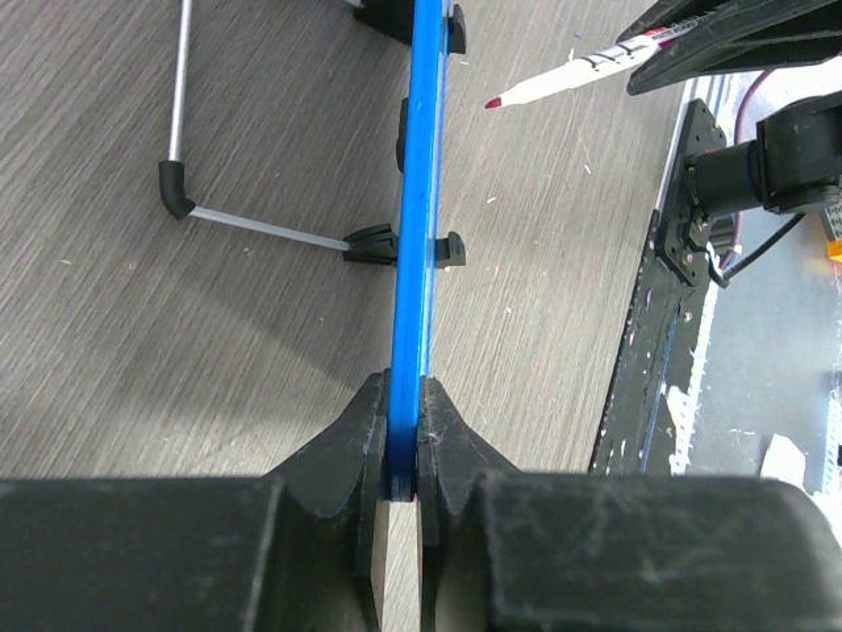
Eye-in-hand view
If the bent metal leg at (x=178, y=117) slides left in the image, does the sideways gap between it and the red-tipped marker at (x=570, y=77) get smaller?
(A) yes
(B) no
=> (B)
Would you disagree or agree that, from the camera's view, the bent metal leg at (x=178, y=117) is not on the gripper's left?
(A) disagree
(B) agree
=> (A)
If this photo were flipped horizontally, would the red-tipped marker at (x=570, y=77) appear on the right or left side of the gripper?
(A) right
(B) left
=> (B)
